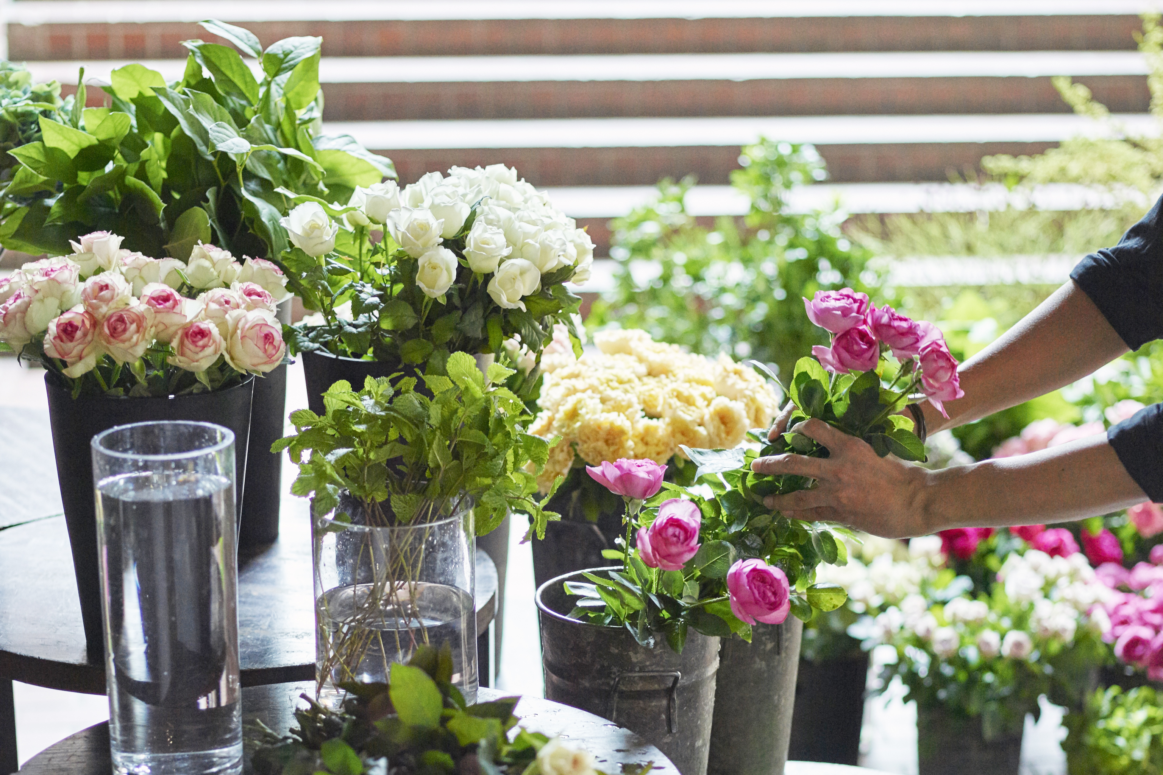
**Quick check: the black conical flower pot @ (79, 466) wider than 0.09 m? (yes/no)**
Yes.

**Tell me the actual length of the yellow flower cluster @ (644, 403).**
0.30 m.

**How long is the black conical flower pot @ (79, 466), as best you can tell?**
0.31 m.

